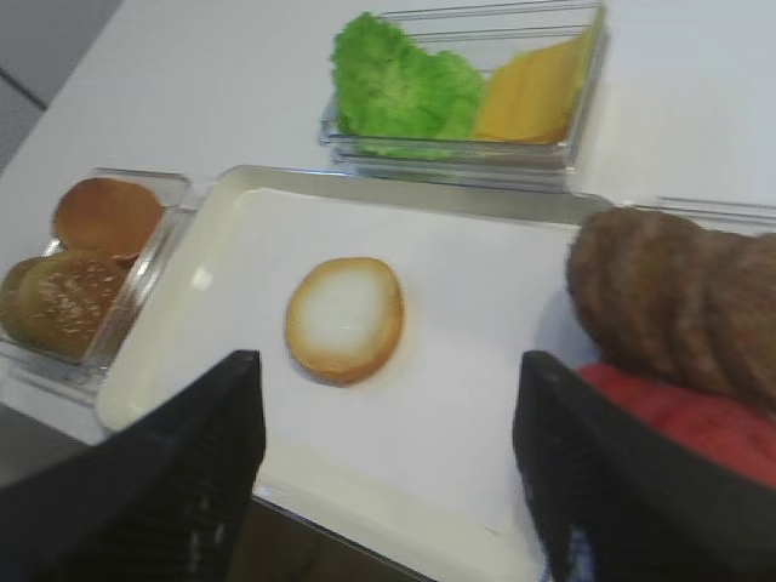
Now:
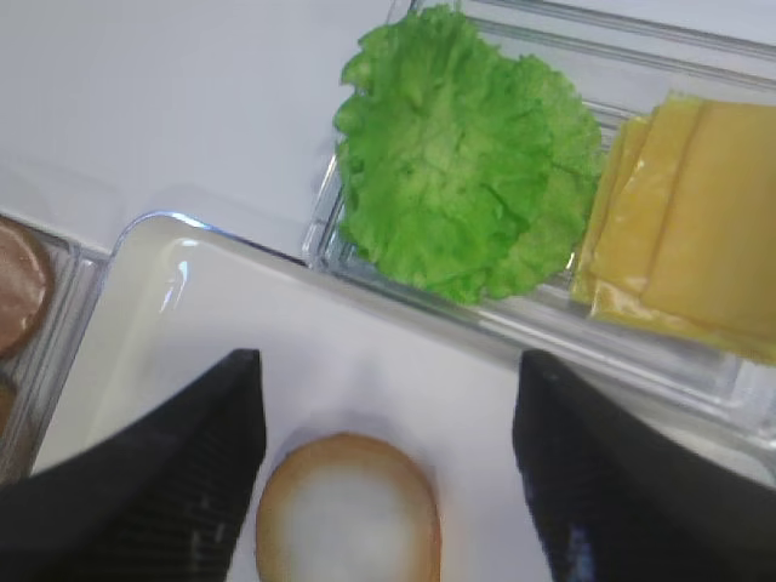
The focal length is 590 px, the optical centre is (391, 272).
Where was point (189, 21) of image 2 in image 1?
[266, 90]
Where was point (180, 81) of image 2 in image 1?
[258, 118]
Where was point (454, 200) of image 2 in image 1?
[403, 114]
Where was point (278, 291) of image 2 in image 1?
[307, 206]
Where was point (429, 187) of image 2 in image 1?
[389, 107]
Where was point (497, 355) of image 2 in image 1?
[436, 208]
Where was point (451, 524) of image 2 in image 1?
[408, 303]
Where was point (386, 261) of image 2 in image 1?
[363, 136]
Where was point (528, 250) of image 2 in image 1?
[445, 134]
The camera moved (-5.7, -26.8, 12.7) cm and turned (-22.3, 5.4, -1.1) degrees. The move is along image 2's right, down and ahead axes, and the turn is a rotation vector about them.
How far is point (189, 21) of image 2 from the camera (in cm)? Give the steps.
Same point in image 1: (266, 90)
Lens distortion: small
Without the rotation = (266, 90) rotated by (22.3, -5.4, 1.1) degrees = (175, -229)
Shift in y = -229 - 21 = -250 px
Pixels from centre = -229 - 272 = -501 px
Depth = (focal length · move down - pixels from centre · move ahead) / shift = (590 · (-26.8) - (-501) · 12.7) / (-250) = (-15812 - (-6362.7)) / (-250) = -9449.3 / (-250) = 37.8 cm
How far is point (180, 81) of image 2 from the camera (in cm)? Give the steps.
Same point in image 1: (258, 118)
Lens distortion: small
Without the rotation = (258, 118) rotated by (22.3, -5.4, 1.1) degrees = (168, -186)
Shift in y = -186 - 81 = -267 px
Pixels from centre = -186 - 272 = -458 px
Depth = (focal length · move down - pixels from centre · move ahead) / shift = (590 · (-26.8) - (-458) · 12.7) / (-267) = (-15812 - (-5816.6)) / (-267) = -9995.4 / (-267) = 37.4 cm
